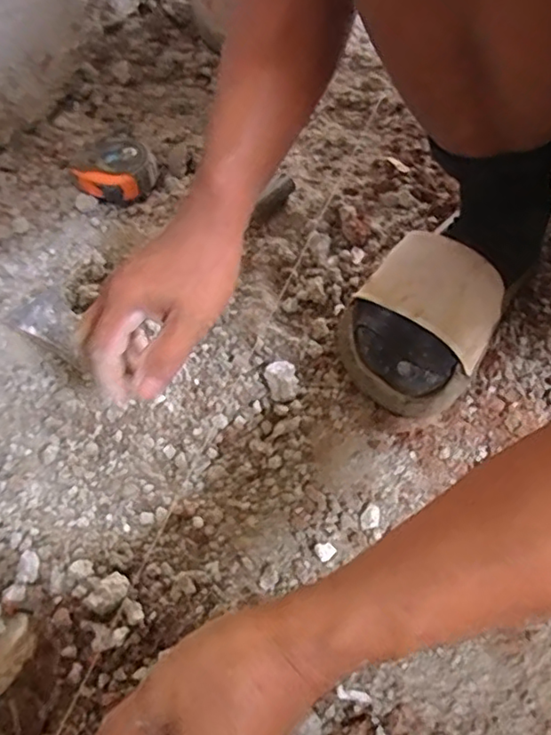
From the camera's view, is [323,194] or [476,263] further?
[323,194]

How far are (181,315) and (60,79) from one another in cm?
44.2

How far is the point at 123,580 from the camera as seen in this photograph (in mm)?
372

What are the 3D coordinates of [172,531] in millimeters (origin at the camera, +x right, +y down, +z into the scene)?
(-70, 111, 398)

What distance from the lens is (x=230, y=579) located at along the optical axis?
0.381 m

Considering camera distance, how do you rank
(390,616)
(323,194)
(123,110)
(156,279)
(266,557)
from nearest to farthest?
(390,616), (156,279), (266,557), (323,194), (123,110)

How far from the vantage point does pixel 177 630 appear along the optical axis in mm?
364

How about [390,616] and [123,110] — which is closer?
[390,616]

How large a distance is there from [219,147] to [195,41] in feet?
1.633

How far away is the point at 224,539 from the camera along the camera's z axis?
0.396m

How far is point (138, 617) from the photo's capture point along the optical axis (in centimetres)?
36.6

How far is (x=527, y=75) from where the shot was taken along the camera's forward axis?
29.1 centimetres

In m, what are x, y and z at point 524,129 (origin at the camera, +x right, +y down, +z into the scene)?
(0.145, -0.140, 0.343)

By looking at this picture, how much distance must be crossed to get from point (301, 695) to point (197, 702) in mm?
43

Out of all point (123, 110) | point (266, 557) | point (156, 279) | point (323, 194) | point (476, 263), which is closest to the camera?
point (156, 279)

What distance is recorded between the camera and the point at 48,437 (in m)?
0.428

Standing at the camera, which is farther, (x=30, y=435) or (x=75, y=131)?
(x=75, y=131)

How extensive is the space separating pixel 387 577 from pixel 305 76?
28.6 cm

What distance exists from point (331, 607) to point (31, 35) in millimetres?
602

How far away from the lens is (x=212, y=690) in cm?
24.8

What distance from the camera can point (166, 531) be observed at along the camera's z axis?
0.398m

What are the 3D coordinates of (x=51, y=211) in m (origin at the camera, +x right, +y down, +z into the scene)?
(-0.220, -0.154, 0.561)

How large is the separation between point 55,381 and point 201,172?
203 millimetres
